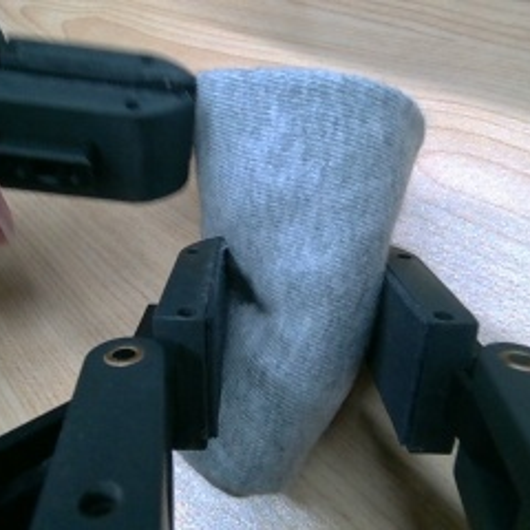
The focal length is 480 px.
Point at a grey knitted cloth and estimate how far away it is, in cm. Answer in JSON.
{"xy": [310, 133], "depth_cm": 7.7}
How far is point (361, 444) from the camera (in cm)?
10.2
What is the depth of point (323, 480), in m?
0.101
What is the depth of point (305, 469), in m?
0.104
